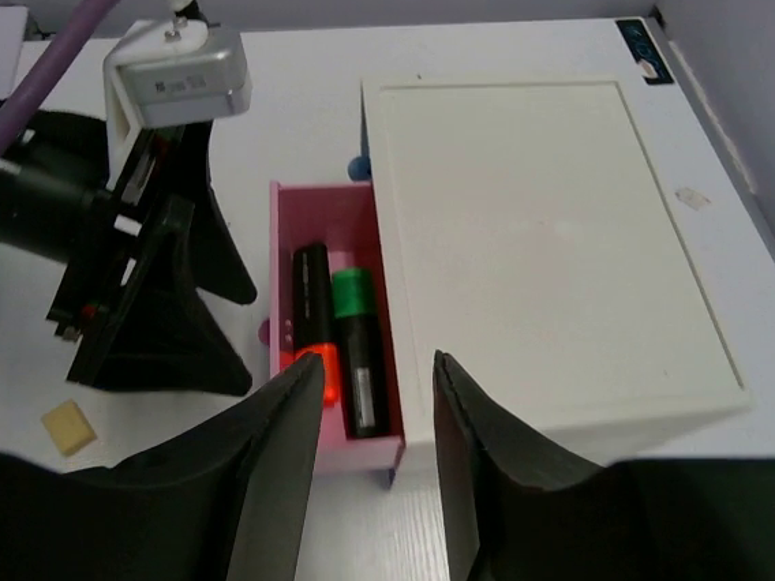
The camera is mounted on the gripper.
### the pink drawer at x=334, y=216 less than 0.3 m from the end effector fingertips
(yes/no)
Yes

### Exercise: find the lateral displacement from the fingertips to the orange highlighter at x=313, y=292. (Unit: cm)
Left: 4.8 cm

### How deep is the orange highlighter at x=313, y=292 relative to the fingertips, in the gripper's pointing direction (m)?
About 0.134 m

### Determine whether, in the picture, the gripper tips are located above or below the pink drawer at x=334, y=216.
Below

